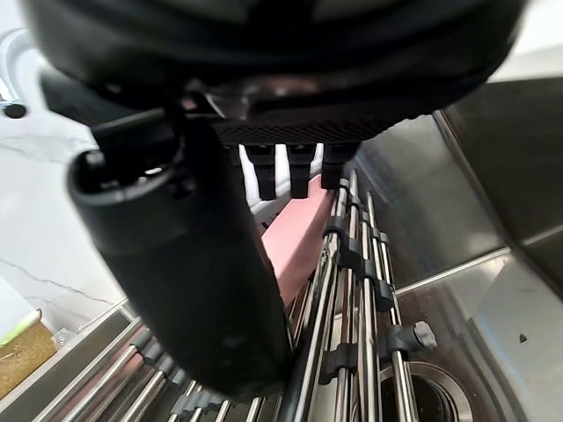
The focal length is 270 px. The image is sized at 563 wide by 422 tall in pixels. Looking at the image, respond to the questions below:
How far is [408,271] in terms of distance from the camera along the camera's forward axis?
0.359 meters

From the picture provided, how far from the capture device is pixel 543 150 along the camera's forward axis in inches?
8.52

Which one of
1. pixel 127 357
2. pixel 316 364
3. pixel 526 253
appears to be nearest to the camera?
pixel 316 364

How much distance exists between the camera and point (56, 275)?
2.250 feet

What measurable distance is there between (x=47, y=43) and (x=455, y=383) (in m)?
0.345

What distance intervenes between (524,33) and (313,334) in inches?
10.99

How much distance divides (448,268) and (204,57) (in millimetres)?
382

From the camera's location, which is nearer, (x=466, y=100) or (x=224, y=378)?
(x=224, y=378)

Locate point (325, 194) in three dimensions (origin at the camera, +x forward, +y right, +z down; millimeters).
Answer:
(201, 30, -16)

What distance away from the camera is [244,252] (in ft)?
0.204

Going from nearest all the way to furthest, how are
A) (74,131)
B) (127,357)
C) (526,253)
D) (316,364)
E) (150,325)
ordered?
(150,325), (316,364), (127,357), (526,253), (74,131)

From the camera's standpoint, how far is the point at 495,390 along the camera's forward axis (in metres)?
0.227

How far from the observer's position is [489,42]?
49 mm

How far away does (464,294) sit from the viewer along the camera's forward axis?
1.017 ft

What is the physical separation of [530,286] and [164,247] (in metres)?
0.352

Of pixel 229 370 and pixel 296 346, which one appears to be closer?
pixel 229 370

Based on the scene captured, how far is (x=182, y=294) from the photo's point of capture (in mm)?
56

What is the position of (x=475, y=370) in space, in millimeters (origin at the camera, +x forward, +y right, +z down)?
(250, 181, 148)

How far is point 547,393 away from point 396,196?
214 mm

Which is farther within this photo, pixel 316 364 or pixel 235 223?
pixel 316 364

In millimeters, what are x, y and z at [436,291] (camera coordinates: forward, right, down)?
(337, 192, 97)

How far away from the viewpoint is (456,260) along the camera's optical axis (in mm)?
333

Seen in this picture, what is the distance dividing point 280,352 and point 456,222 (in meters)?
0.312
